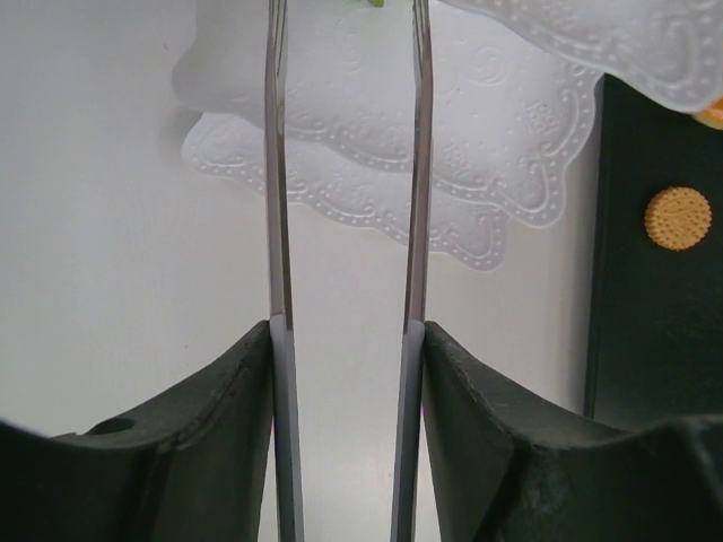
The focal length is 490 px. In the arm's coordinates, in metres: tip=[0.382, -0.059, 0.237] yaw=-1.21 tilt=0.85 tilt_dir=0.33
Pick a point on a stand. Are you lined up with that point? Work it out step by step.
Stand: at (505, 146)
Going straight down, the gripper lands at: (342, 287)
Gap right in the picture ≈ 0.083 m
Gap up in the picture ≈ 0.080 m
Picture right, in the arm's axes = (cos(yaw), sin(yaw)) = (cos(-1.21), sin(-1.21)) = (0.353, -0.936)
Picture up, in the arm's axes = (-sin(yaw), cos(yaw)) = (0.936, 0.353)
Move = gap right * picture right + gap up * picture up = 0.083 * (0.353, -0.936) + 0.080 * (0.936, 0.353) = (0.104, -0.049) m
Target = tip + move = (0.382, -0.059) + (0.104, -0.049) = (0.486, -0.108) m
Length of the move = sqrt(0.104^2 + (-0.049)^2) = 0.115 m
Lined up (within 0.02 m)? 0.115 >= 0.02, so no
